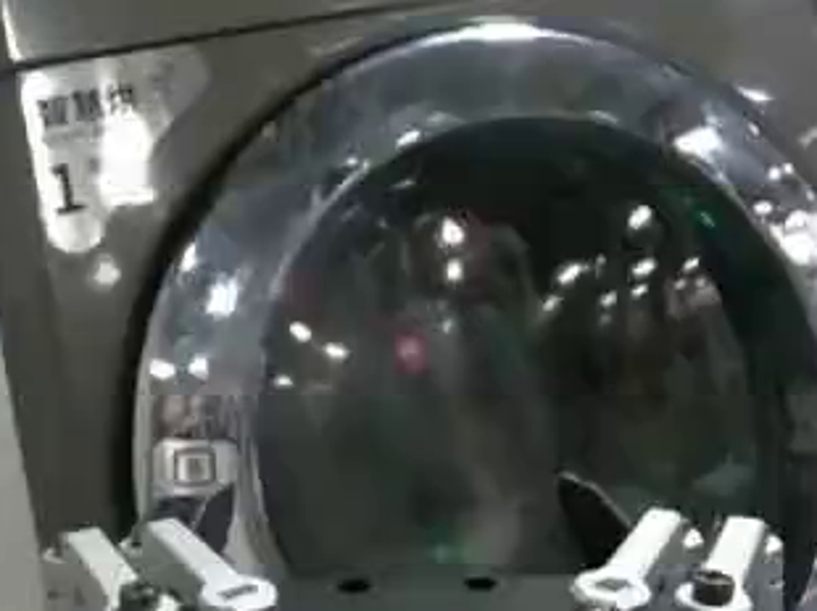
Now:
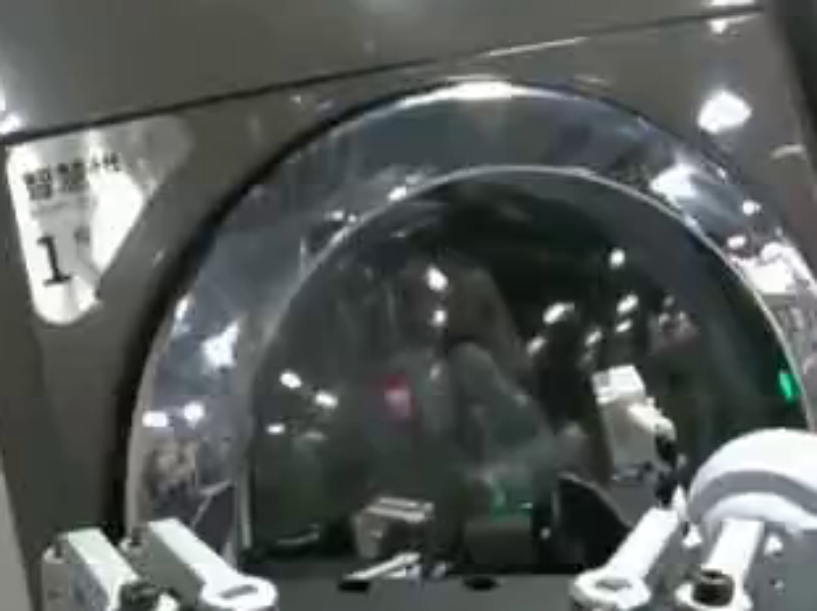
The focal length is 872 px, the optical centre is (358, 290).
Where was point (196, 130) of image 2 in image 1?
[213, 62]
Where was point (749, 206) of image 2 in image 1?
[778, 170]
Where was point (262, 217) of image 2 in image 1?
[274, 157]
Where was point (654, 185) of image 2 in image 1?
[682, 140]
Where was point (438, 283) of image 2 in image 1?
[454, 233]
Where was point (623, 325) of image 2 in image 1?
[639, 288]
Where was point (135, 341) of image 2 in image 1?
[144, 282]
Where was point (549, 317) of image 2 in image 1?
[564, 275]
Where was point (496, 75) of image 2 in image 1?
[522, 16]
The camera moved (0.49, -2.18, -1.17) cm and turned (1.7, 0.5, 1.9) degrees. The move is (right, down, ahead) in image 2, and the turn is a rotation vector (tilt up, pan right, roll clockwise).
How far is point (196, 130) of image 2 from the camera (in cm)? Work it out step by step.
In image 1: (213, 62)
Lens distortion: small
Without the rotation = (213, 62) rotated by (-1.7, -0.5, -1.9) degrees = (199, 94)
Parallax in y = 94 - 130 = -36 px
Pixels from centre = 94 - 290 = -196 px
Depth = (focal length * move down - pixels from centre * move ahead) / parallax = (872 * (-2.18) - (-196) * (-1.17)) / (-36) = (-1900.96 - 229.32) / (-36) = -2130.28 / (-36) = 59.2 cm
